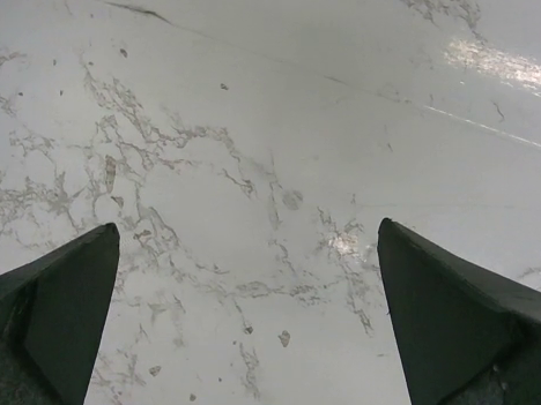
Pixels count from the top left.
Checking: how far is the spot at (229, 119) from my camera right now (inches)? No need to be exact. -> Around 12 in
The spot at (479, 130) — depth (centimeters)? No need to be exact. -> Around 26 cm
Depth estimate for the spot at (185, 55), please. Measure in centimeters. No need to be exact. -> Around 29 cm
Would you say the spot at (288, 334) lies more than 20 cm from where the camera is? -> Yep
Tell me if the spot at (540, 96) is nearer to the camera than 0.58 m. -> Yep
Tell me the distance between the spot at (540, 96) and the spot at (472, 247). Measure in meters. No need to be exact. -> Around 0.09 m
